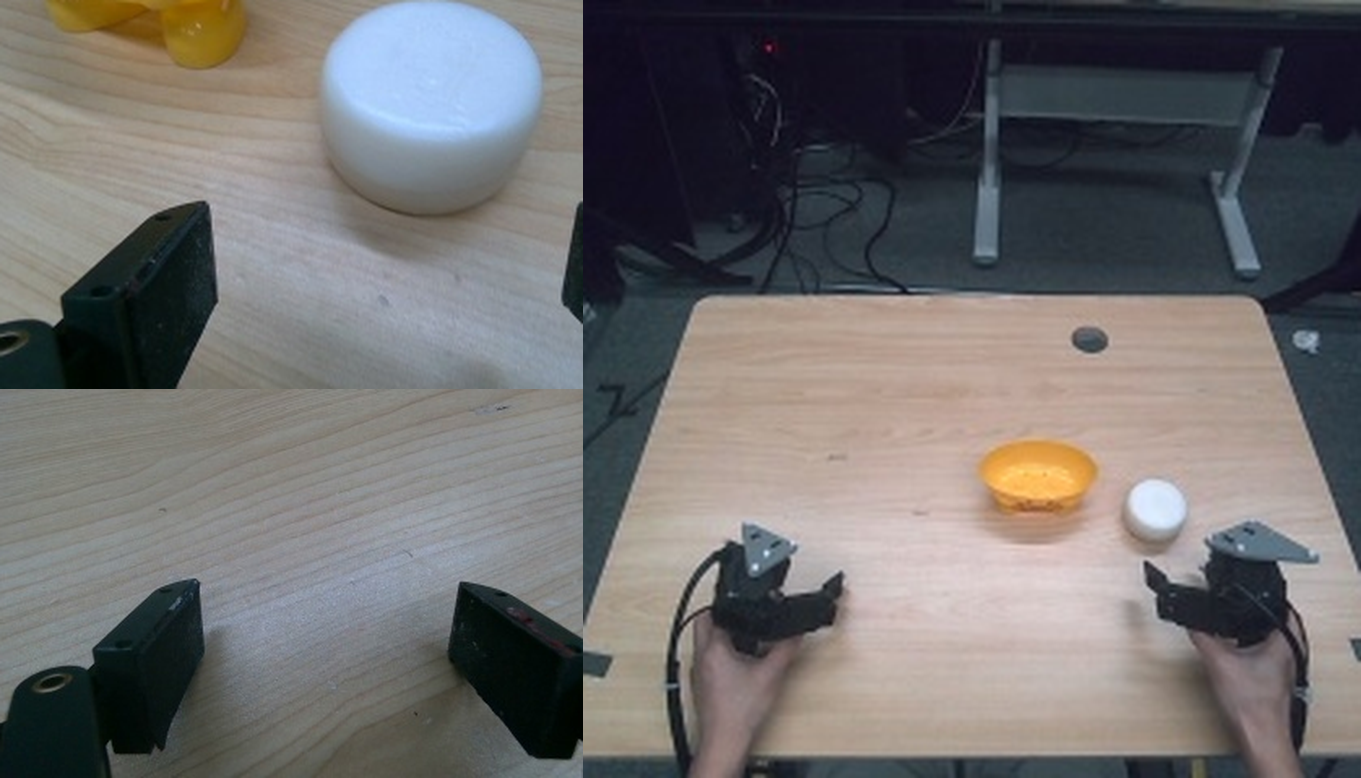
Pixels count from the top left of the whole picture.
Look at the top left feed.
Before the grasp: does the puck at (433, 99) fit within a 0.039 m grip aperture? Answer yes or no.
no

